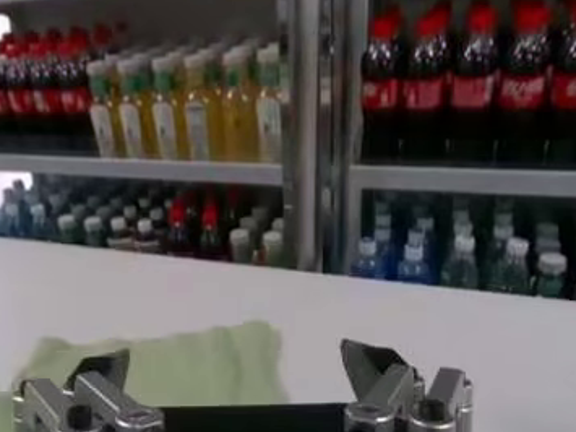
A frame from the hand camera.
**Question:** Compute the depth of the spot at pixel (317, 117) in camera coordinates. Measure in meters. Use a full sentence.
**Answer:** In this image, the depth of the spot at pixel (317, 117) is roughly 0.853 meters.

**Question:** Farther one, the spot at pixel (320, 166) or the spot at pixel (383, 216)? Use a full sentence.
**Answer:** For the spot at pixel (320, 166) versus the spot at pixel (383, 216), the deeper object is the spot at pixel (383, 216).

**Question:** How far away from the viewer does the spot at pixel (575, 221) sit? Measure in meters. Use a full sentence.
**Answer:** The range from the camera to the spot at pixel (575, 221) is 1.062 meters.

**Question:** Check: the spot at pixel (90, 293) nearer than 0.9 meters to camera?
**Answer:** yes

